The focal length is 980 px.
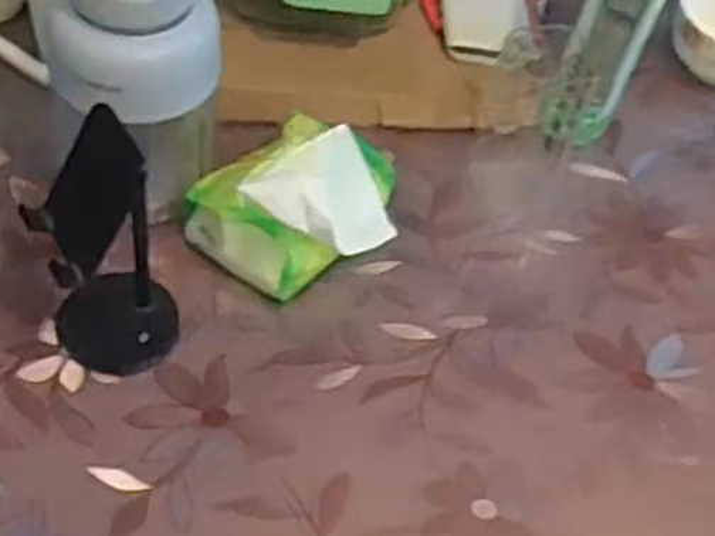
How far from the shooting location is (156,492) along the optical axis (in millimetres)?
584

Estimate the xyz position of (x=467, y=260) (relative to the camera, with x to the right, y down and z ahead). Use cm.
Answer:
(8.2, -0.6, 73.6)

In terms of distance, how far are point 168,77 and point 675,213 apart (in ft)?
1.366

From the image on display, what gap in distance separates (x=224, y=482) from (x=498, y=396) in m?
0.195

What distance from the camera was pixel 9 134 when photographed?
74.8 centimetres

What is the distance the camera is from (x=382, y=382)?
2.160 ft

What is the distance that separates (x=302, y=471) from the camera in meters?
0.608

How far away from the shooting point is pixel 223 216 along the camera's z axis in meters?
0.663

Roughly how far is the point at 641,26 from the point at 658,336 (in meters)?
0.234

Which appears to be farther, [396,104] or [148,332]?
[396,104]

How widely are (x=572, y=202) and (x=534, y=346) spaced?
0.147 metres

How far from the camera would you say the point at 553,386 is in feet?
2.217

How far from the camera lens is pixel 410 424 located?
2.097ft

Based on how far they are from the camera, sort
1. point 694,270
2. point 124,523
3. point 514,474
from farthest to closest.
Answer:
point 694,270 > point 514,474 > point 124,523

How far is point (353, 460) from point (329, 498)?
0.031 meters

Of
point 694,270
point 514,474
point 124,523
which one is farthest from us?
point 694,270

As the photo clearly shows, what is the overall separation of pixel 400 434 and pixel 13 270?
11.36 inches

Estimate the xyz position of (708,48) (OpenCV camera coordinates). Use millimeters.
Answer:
(307, -192, 869)

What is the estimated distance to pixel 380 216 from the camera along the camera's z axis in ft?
2.308

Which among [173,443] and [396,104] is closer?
[173,443]

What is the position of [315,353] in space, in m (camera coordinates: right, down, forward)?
(-0.029, 0.059, 0.668)

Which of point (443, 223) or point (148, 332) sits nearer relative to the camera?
point (148, 332)

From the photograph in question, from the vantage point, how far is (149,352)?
0.645 metres
